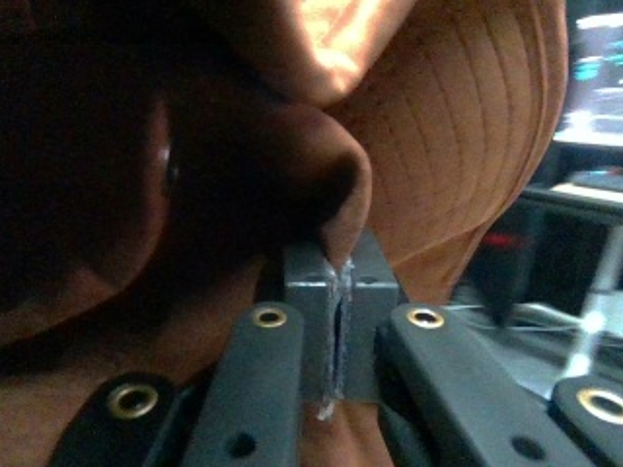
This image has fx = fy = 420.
- Range to the surface at <610, 67> in meters?
- It's 1.22 m away.
- Quick one: depth of the surface at <612, 304> in meters?
- Estimated at 1.43 m.
- Guess how far the surface at <614, 294> is from the lens. Use meters.
- Looks like 1.42 m.
- Which sits further from the lens, the surface at <355, 343> or the surface at <548, 341>?
- That would be the surface at <548, 341>.
